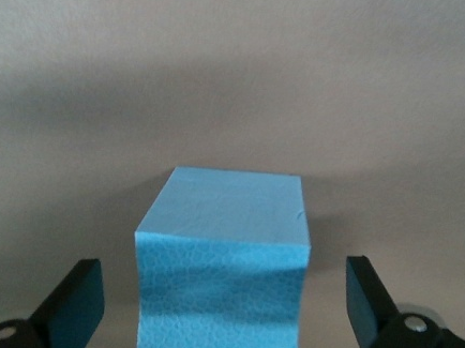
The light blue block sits 3.2 cm from the gripper's fingertips.
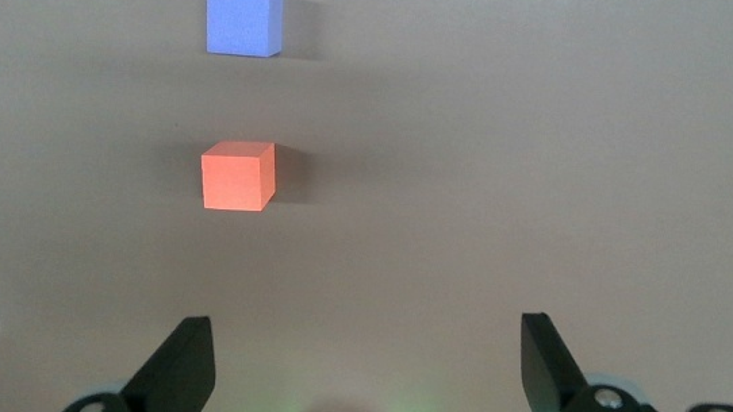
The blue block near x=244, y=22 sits 40.2 cm from the gripper's fingertips.
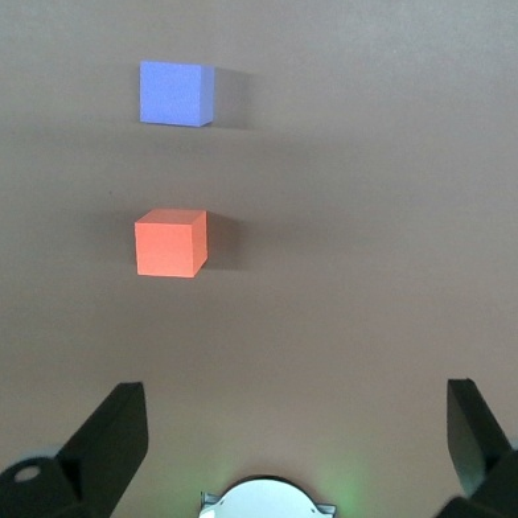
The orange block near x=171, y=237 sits 40.9 cm from the gripper's fingertips.
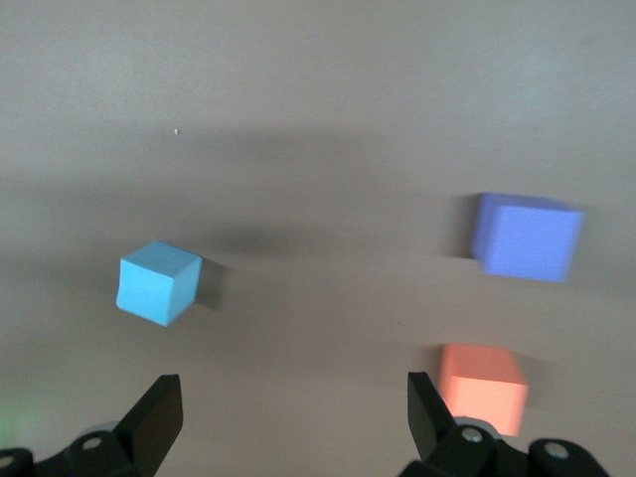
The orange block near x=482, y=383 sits 26.6 cm from the gripper's fingertips.
